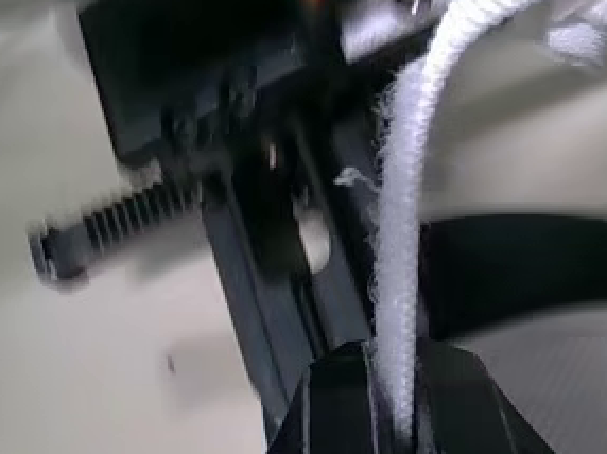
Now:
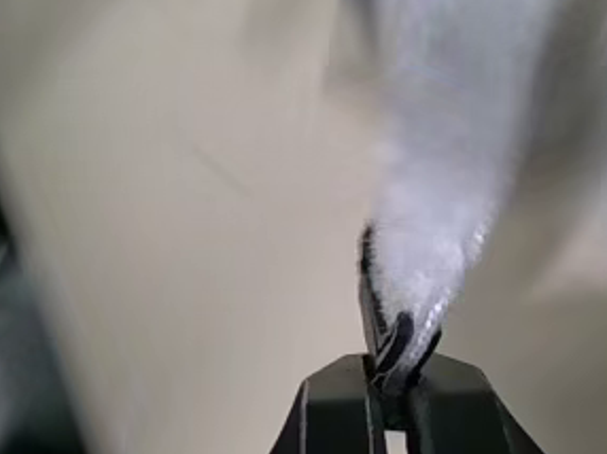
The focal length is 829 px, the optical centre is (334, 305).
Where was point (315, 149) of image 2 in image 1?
out of view
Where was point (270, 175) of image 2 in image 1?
out of view
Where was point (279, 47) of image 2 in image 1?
[144, 453]
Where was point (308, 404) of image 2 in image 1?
on the gripper
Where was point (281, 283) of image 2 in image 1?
out of view
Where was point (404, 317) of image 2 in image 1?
moved
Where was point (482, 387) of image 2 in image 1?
on the gripper
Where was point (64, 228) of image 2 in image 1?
out of view
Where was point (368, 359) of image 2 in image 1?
on the gripper
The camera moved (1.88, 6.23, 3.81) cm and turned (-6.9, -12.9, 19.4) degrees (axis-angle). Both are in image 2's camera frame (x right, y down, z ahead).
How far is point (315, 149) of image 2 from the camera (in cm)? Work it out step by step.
Match in image 1: out of view, so can't triangulate
Estimated depth ≈ 13.9 cm
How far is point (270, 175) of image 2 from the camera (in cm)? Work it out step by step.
Match in image 1: out of view, so can't triangulate
Estimated depth ≈ 14.5 cm
